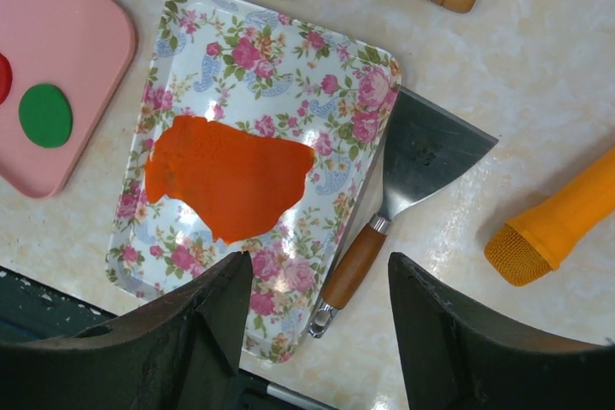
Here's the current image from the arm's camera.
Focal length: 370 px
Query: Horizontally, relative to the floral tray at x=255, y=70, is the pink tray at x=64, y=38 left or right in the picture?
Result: Left
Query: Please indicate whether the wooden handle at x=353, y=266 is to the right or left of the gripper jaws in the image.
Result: Right
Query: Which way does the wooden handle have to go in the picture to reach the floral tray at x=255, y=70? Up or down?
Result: Up
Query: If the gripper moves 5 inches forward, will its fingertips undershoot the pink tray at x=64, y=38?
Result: Yes
